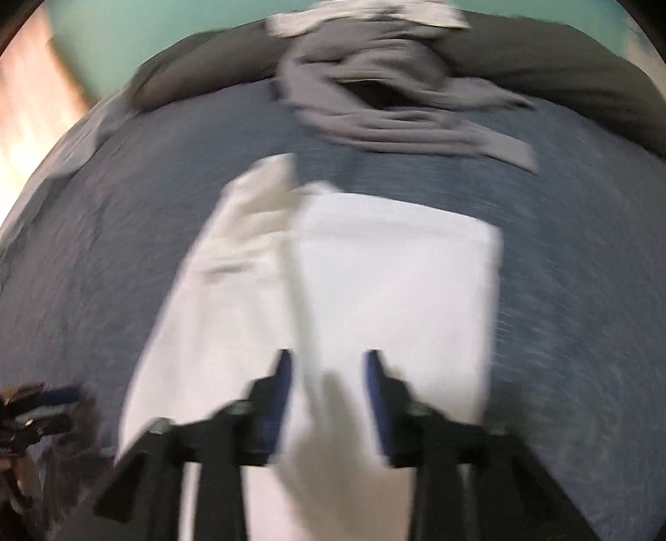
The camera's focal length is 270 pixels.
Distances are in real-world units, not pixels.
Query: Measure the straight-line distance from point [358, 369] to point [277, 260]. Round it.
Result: approximately 9 centimeters
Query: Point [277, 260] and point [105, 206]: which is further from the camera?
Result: point [105, 206]
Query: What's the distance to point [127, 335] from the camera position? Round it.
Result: approximately 22 centimeters
